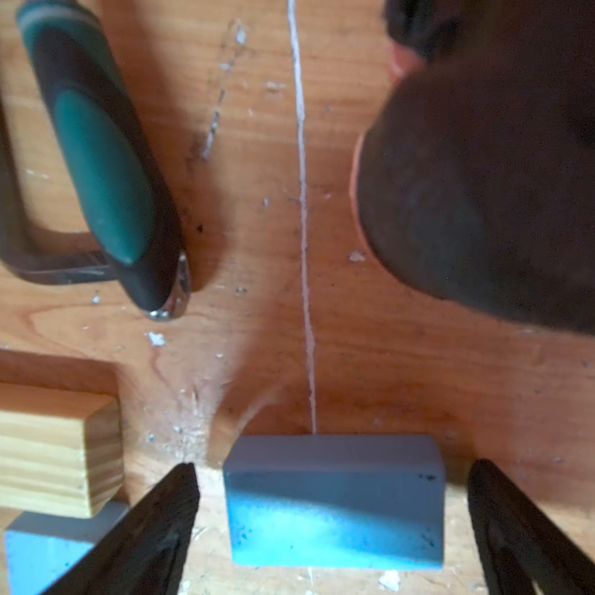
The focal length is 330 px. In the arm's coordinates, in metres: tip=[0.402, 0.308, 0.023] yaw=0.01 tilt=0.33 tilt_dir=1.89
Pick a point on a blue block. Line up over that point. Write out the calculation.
Blue block: pixel (331, 502)
Spot straight below the gripper: (337, 480)
Gap right in the picture ≈ -0.001 m
Gap up in the picture ≈ 0.001 m
Picture right, in the arm's axes = (cos(yaw), sin(yaw)) = (cos(0.01), sin(0.01)) = (1.000, 0.010)
Picture up, in the arm's axes = (-sin(yaw), cos(yaw)) = (-0.010, 1.000)
Move = gap right × picture right + gap up × picture up = -0.001 × (1.000, 0.010) + 0.001 × (-0.010, 1.000) = (-0.001, 0.001) m
Goal = tip + move = (0.402, 0.308) + (-0.001, 0.001) = (0.401, 0.309) m
Length of the move = √((-0.001)² + 0.001²) = 0.001 m
Lined up before the move (within 0.02 m)? 0.001 < 0.02, so yes
